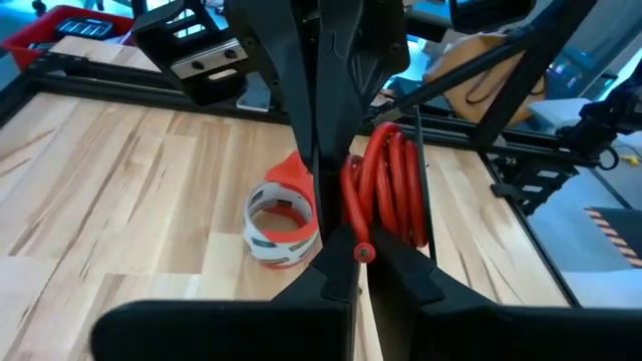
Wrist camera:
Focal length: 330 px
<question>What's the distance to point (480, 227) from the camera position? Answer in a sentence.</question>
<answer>From the lens, point (480, 227) is about 18.6 inches away.</answer>
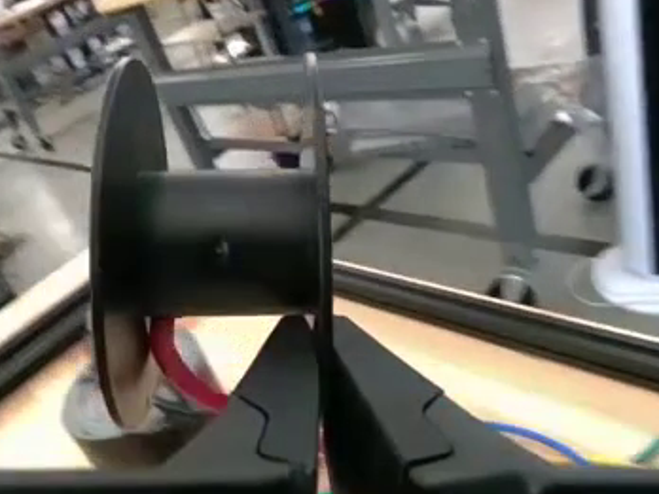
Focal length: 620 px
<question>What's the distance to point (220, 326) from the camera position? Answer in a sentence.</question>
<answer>From the lens, point (220, 326) is about 21.9 inches away.</answer>
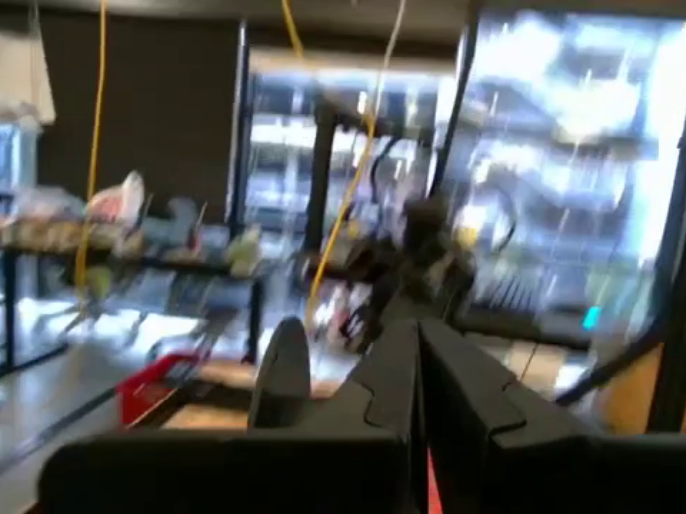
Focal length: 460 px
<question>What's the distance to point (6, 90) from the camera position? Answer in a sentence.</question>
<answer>From the lens, point (6, 90) is about 135.7 inches away.</answer>
